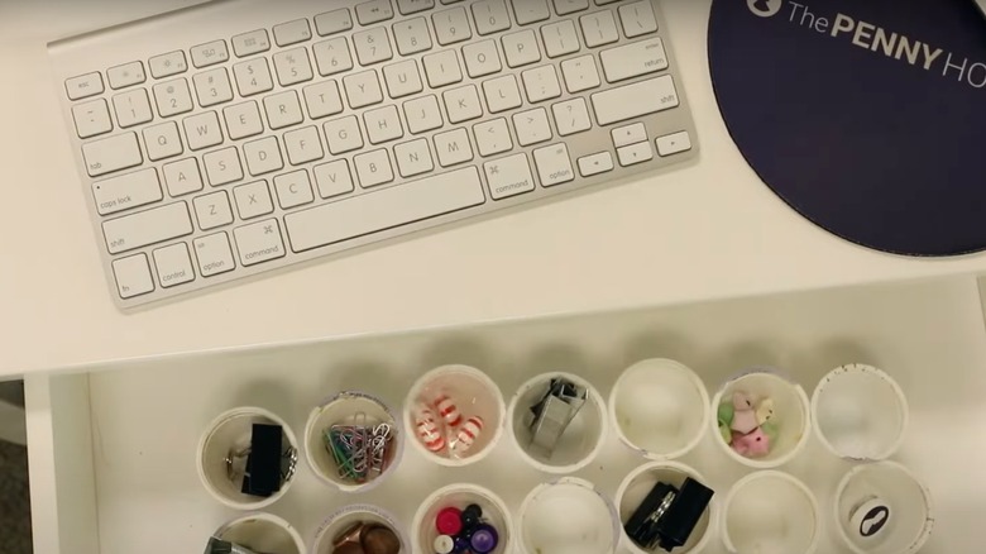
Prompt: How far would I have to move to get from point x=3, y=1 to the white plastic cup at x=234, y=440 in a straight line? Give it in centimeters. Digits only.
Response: 25.4

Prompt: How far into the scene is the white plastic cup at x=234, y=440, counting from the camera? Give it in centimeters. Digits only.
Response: 76.7

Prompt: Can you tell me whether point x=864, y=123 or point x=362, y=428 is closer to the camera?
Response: point x=864, y=123

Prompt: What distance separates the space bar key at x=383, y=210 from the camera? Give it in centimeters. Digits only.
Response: 65.2

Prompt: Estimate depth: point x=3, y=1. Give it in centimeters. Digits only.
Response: 66.9

